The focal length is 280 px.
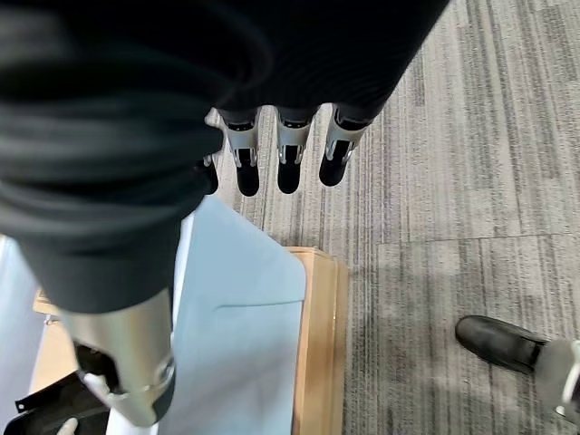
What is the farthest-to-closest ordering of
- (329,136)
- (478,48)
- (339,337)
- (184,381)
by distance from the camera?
(478,48), (339,337), (184,381), (329,136)

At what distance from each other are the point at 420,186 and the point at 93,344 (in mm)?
598

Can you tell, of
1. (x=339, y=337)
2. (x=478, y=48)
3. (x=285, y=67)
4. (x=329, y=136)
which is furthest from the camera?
(x=478, y=48)

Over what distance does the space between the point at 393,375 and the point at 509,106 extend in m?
0.536

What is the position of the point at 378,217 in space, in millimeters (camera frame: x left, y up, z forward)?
(-204, 29, 572)

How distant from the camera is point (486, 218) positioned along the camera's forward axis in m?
0.502

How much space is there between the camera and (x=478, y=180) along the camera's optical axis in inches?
20.54

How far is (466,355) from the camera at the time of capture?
46.3 centimetres

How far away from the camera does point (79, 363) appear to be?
69 millimetres

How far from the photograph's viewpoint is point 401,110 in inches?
24.14

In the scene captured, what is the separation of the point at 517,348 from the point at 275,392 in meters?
0.352

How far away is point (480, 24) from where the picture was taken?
0.591m

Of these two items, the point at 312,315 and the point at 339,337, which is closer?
the point at 312,315

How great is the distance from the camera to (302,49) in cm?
6.0

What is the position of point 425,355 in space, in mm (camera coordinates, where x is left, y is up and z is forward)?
(-251, -209, 483)

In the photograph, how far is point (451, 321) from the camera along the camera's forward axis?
1.583 feet

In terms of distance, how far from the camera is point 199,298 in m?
0.218

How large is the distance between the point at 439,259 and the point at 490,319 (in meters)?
0.116

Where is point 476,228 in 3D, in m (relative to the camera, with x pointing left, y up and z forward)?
(-0.351, 0.004, 0.504)

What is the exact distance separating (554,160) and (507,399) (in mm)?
397

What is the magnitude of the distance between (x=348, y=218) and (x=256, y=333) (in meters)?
0.374

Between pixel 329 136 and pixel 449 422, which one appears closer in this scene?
pixel 329 136
